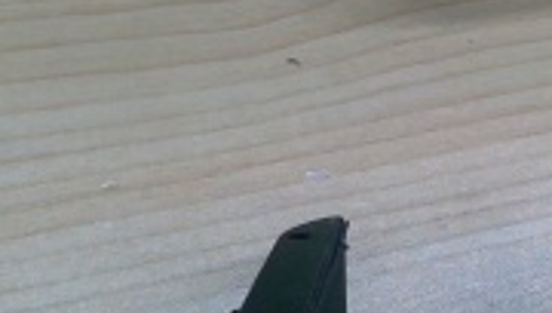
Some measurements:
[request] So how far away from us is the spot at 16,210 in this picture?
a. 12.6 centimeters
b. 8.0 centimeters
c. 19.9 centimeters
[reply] a.
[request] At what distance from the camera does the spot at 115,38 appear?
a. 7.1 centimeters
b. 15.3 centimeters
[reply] b.
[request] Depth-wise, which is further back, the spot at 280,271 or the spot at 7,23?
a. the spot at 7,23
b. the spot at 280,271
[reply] a.
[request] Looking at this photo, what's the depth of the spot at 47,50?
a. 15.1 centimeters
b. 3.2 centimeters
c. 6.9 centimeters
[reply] a.
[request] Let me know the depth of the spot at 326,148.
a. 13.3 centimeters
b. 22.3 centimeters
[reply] a.
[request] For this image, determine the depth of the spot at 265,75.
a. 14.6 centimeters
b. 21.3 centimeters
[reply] a.
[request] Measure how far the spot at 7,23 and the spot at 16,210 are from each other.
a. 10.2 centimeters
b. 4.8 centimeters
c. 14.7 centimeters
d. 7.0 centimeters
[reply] b.
